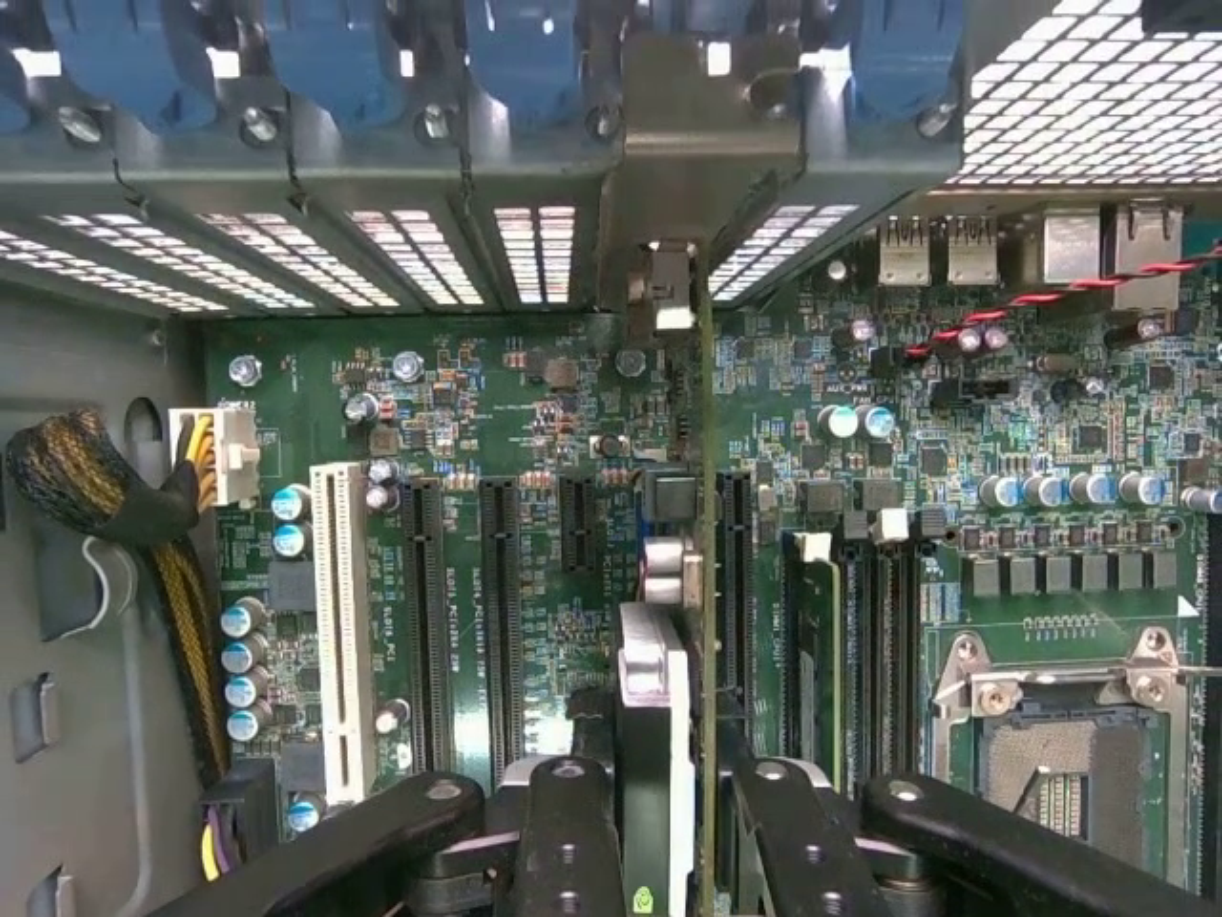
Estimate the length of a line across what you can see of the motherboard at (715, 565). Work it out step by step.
Real size ≈ 27.3 cm
Opposite edges: (221, 549), (1203, 581)
Apparent size = √((1203 − 221)² + (581 − 549)²) = 983 px
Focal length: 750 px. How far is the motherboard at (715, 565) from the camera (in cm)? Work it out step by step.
Depth = focal length × real size / apparent size = 750 × 27.3 / 983 = 20.8 cm
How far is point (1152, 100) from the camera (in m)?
0.121
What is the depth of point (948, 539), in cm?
20.8
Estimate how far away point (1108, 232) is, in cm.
17.9
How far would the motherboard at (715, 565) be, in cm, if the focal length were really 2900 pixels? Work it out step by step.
Depth = focal length × real size / apparent size = 2900 × 27.3 / 983 = 80.5 cm
